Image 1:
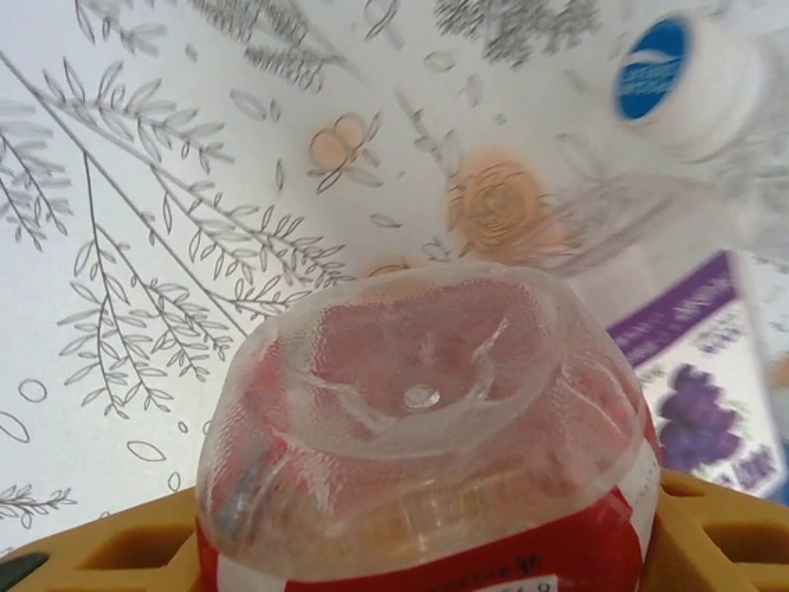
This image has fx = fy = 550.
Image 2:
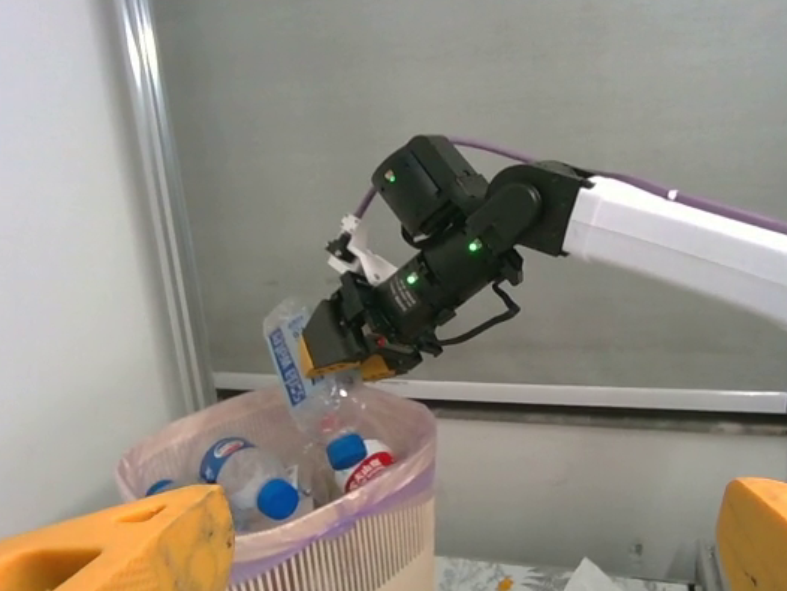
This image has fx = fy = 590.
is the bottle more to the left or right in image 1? right
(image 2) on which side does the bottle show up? left
